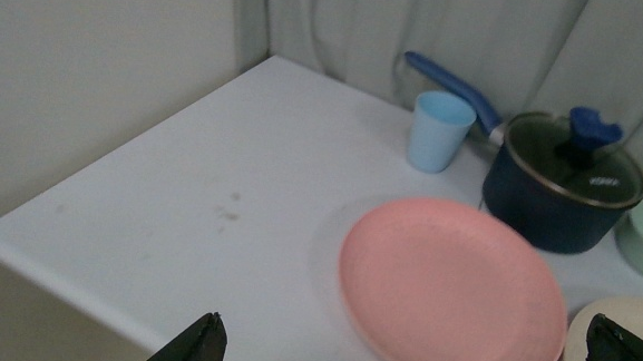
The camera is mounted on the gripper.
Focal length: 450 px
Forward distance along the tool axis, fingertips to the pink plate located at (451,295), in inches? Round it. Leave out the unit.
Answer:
11
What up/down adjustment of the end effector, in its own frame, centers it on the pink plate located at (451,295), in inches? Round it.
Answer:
down 9
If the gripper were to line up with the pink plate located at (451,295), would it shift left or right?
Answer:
right
